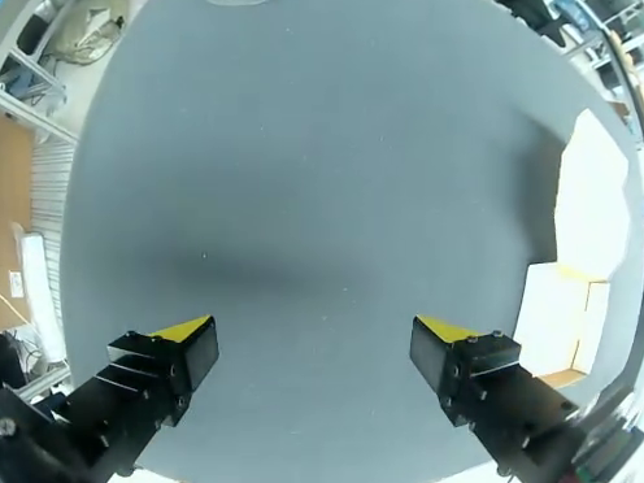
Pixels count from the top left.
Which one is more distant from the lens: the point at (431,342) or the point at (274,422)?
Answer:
The point at (274,422).
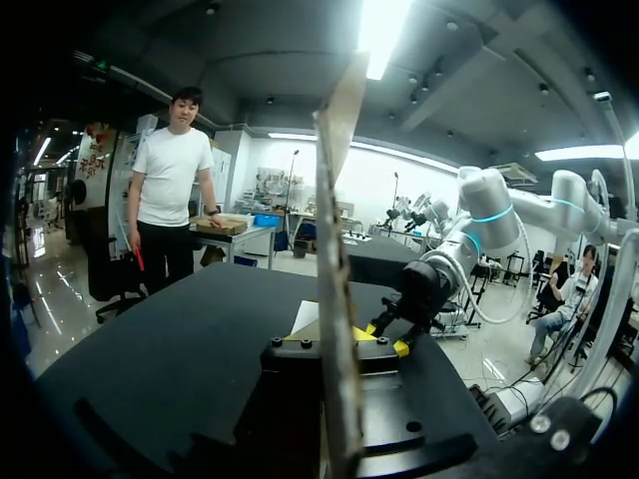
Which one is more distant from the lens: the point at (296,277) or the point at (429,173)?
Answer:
The point at (429,173).
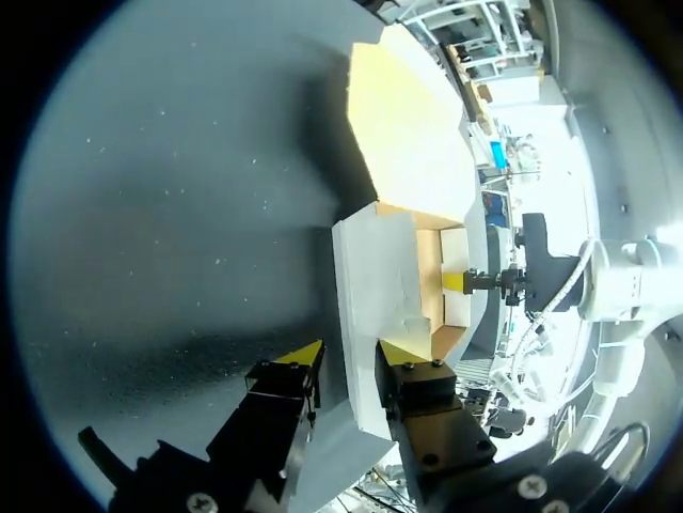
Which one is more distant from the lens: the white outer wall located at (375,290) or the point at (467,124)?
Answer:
The point at (467,124).
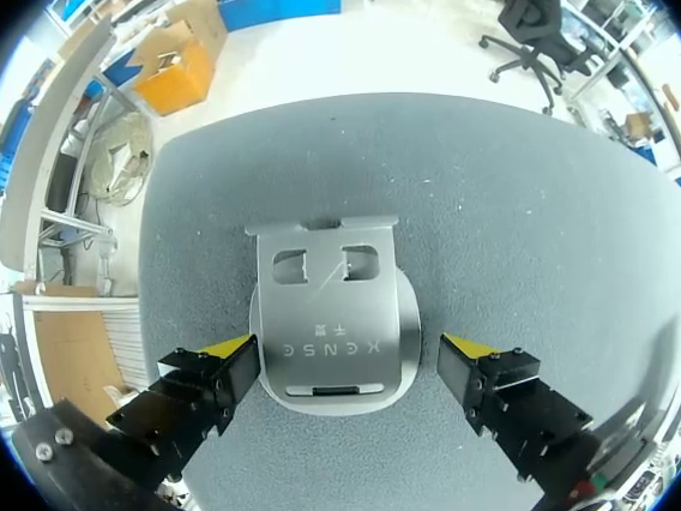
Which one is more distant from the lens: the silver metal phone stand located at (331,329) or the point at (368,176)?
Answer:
The point at (368,176).
